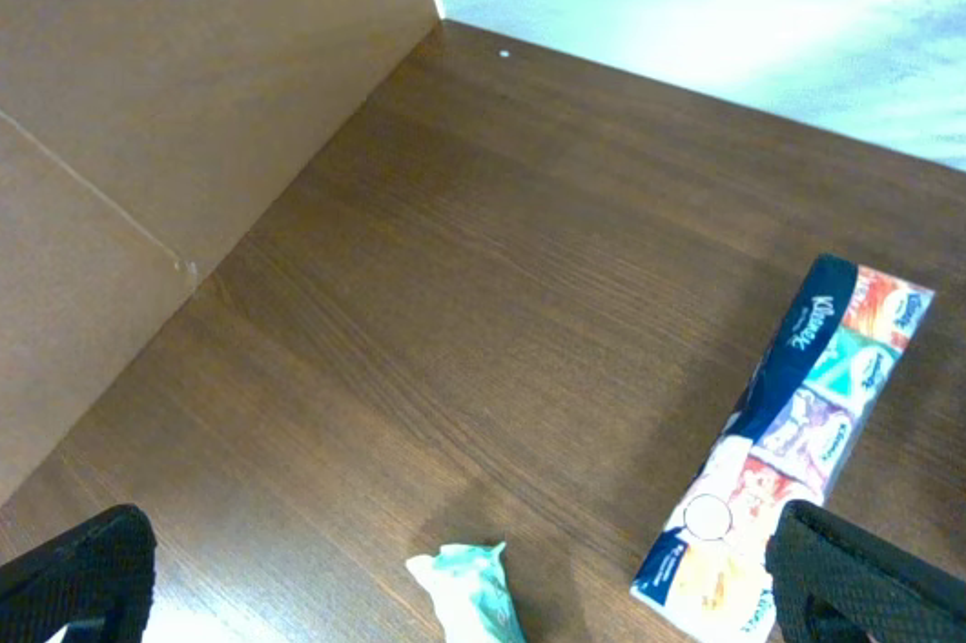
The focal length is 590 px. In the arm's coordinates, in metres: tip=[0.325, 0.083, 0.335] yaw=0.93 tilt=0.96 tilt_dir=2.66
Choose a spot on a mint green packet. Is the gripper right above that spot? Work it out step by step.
Mint green packet: pixel (460, 574)
Going straight down, the gripper lands at: (591, 613)
Error right in the image ≈ -0.080 m
Error up in the image ≈ 0.020 m
Image right, in the arm's axes = (cos(yaw), sin(yaw)) = (cos(0.93), sin(0.93)) = (0.598, 0.802)
Image up, in the arm's axes = (-sin(yaw), cos(yaw)) = (-0.802, 0.598)
Move = error right * image right + error up * image up = -0.080 * (0.598, 0.802) + 0.020 * (-0.802, 0.598) = (-0.064, -0.052) m
New position = tip + move = (0.325, 0.083) + (-0.064, -0.052) = (0.261, 0.031) m
Length of the move = sqrt((-0.064)^2 + (-0.052)^2) = 0.082 m
Lined up (within 0.02 m)? 0.082 >= 0.02, so no
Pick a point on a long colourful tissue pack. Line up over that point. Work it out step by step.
Long colourful tissue pack: pixel (781, 452)
Going straight down, the gripper lands at: (591, 613)
Error right in the image ≈ 0.122 m
Error up in the image ≈ 0.086 m
Image right, in the arm's axes = (cos(yaw), sin(yaw)) = (cos(0.93), sin(0.93)) = (0.598, 0.802)
Image up, in the arm's axes = (-sin(yaw), cos(yaw)) = (-0.802, 0.598)
Move = error right * image right + error up * image up = 0.122 * (0.598, 0.802) + 0.086 * (-0.802, 0.598) = (0.004, 0.149) m
New position = tip + move = (0.325, 0.083) + (0.004, 0.149) = (0.329, 0.232) m
Length of the move = sqrt(0.004^2 + 0.149^2) = 0.149 m
Lined up to begin with (within 0.02 m)? 0.149 >= 0.02, so no
